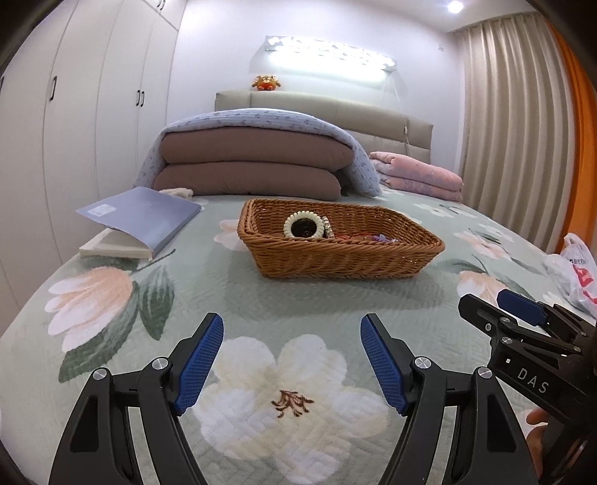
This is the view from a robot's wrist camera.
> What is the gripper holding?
The gripper is open and holding nothing.
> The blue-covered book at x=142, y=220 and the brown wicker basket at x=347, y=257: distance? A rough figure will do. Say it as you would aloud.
fourteen inches
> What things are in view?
Bed, basket, book, folded bedding, pillows, curtains, wardrobe, gripper
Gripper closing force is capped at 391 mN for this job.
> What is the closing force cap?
391 mN
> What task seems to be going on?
The gripper seems to be set to pick up or place small items at a basket on a bed.
